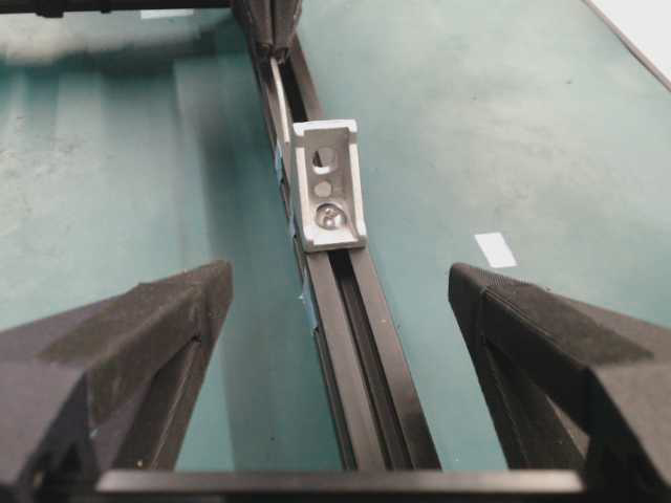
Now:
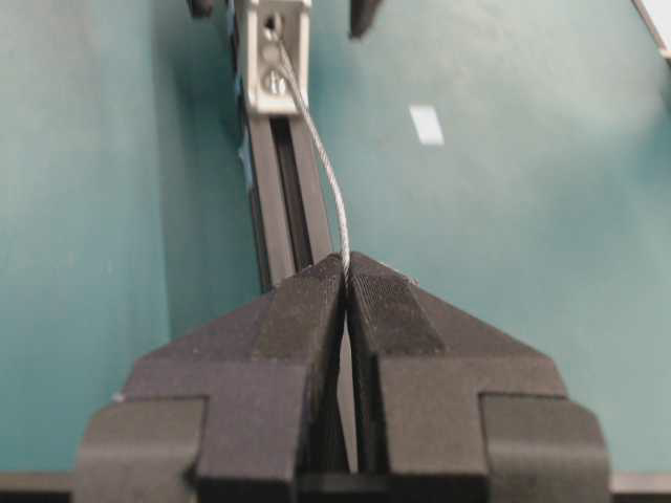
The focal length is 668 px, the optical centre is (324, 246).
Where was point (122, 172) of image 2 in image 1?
hidden
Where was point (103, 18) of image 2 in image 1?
[154, 186]
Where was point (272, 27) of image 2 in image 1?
[320, 165]
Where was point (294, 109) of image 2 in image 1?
[352, 239]
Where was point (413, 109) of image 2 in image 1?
[478, 236]
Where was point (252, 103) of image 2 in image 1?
[307, 237]
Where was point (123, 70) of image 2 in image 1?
[175, 231]
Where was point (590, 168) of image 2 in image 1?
out of view
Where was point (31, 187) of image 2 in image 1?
hidden
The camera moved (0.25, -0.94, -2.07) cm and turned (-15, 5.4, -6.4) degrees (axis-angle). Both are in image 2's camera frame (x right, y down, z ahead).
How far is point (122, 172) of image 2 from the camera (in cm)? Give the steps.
In image 1: hidden, so can't triangulate
Depth by eye ≈ 23.2 cm
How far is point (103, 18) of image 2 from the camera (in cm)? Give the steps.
In image 1: (154, 186)
Lens distortion: small
Without the rotation = (154, 186) rotated by (15, -5.4, 6.4) degrees = (90, -28)
Shift in y = -28 − 18 = -46 px
Pixels from centre = -28 − 246 = -274 px
Depth = (focal length × move down − pixels from centre × move ahead) / shift = (668 × (-0.94) − (-274) × (-2.07)) / (-46) = (-627.92 − 567.18) / (-46) = -1195.1 / (-46) = 26.0 cm
